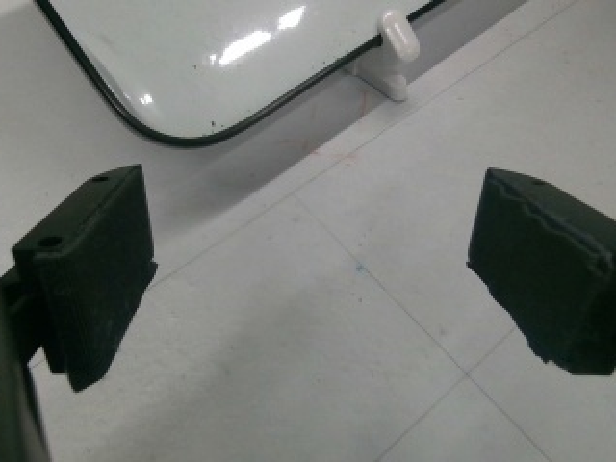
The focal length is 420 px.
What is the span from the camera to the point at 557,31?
224mm

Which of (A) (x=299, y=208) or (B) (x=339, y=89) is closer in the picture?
(A) (x=299, y=208)

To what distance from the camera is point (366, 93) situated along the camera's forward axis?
8.04 inches

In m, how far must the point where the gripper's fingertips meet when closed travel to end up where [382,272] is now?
0.061

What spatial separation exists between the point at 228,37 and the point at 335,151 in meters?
0.065

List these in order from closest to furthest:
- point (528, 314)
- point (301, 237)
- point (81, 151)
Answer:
point (528, 314), point (301, 237), point (81, 151)

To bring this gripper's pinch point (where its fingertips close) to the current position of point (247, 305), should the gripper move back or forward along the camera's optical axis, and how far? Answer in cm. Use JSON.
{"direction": "forward", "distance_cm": 4.4}

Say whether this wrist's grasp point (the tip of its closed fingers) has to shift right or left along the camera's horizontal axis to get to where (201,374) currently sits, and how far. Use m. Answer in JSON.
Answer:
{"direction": "left", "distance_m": 0.036}

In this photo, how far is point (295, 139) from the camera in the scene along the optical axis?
19.0 centimetres

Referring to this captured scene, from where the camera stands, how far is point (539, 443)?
130mm

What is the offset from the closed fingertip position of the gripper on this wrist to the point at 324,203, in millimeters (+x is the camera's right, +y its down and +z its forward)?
(7, -7, 66)

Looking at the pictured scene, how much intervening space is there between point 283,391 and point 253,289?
1.49 inches

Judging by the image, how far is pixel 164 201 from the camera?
17.4 centimetres

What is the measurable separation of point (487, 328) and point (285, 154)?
106 millimetres

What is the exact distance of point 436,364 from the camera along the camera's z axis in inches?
5.58

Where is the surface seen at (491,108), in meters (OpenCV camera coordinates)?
(0.085, -0.057, 0.198)

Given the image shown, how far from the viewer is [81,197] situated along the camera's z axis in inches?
3.32

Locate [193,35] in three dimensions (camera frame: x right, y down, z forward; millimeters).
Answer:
(-40, -69, 145)

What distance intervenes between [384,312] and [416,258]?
0.026m

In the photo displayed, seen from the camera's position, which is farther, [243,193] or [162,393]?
[243,193]

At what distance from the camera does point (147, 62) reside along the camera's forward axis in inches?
5.47

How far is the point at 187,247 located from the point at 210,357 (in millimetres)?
45

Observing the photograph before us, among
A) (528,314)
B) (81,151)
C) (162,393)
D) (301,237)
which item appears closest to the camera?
(528,314)

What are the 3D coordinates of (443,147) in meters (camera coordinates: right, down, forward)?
(0.060, -0.037, 0.187)

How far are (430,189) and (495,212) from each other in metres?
0.084

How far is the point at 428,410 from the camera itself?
5.29 inches

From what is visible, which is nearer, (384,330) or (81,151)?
(384,330)
